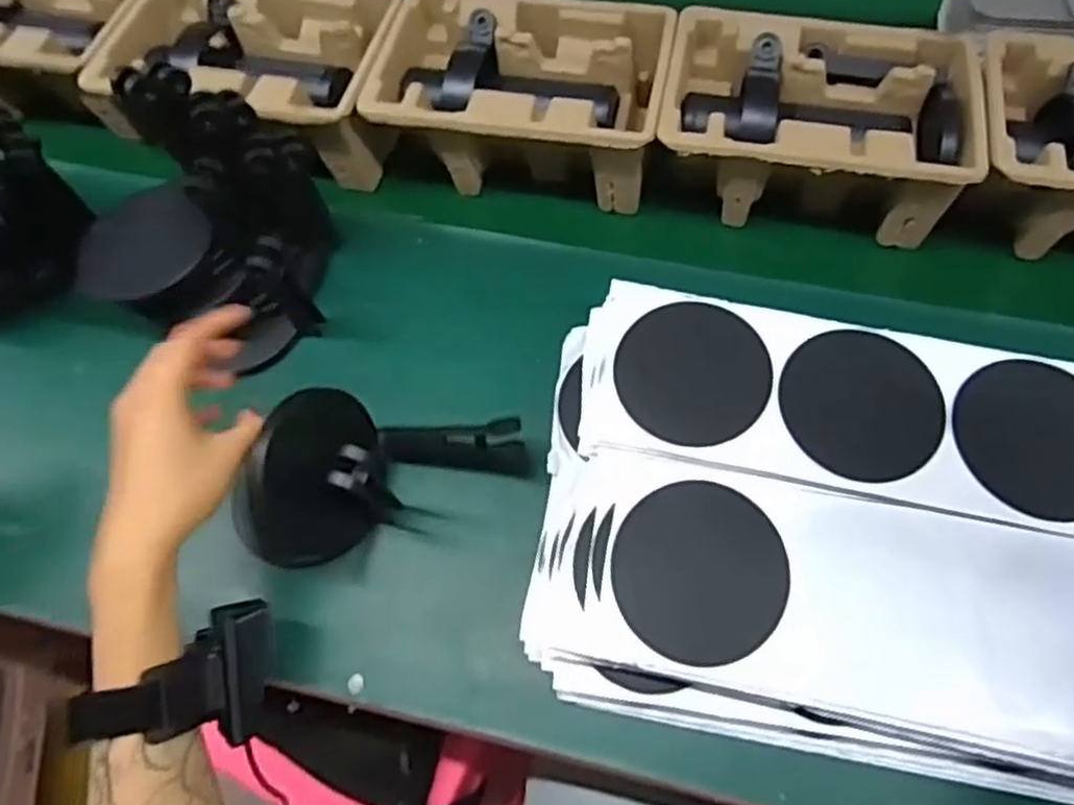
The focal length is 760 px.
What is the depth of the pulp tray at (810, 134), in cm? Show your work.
Opposite edges: (660, 114), (987, 147)
Physical span ≈ 25.9 cm
Span in the image = √((987 - 660)² + (147 - 114)²) = 329 px
Depth = focal length × physical span / span in the image = 760 × 25.9 / 329 = 59.8 cm
